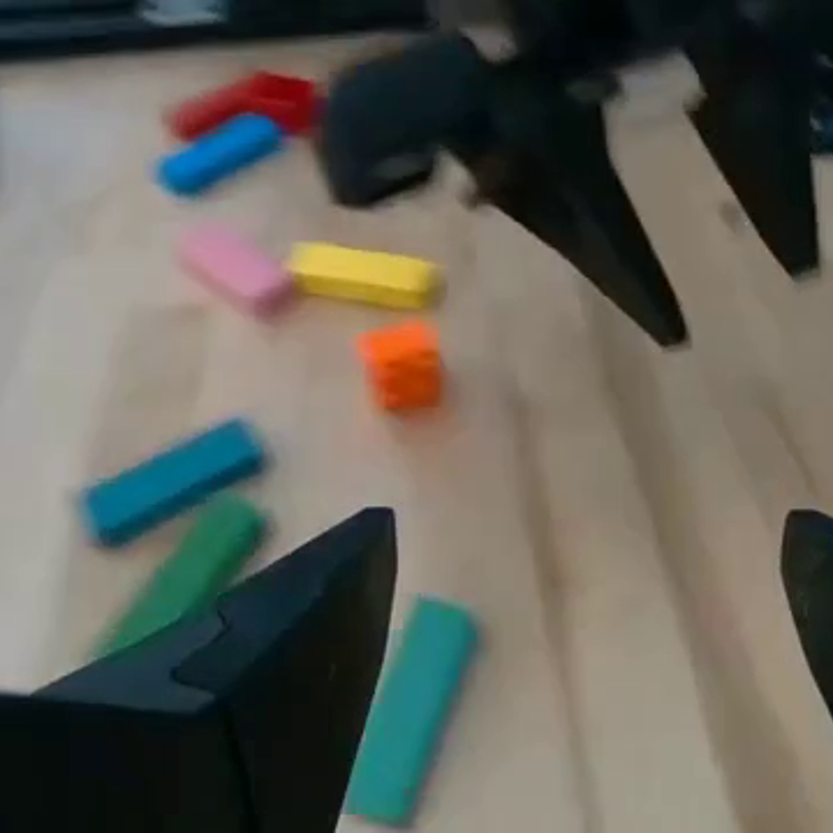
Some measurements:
**Question:** If a sheet slid horizontally across the camera's lens and covered the blue brick at 218,459 before the small cube-shaped brick at 399,348, which side did it come in from, left or right?
**Answer:** Left.

**Question:** A point further along the ray from the yellow brick at 382,278 past the blue brick at 218,459 lies on which side of the blue brick at 218,459, left or right?
**Answer:** Left.

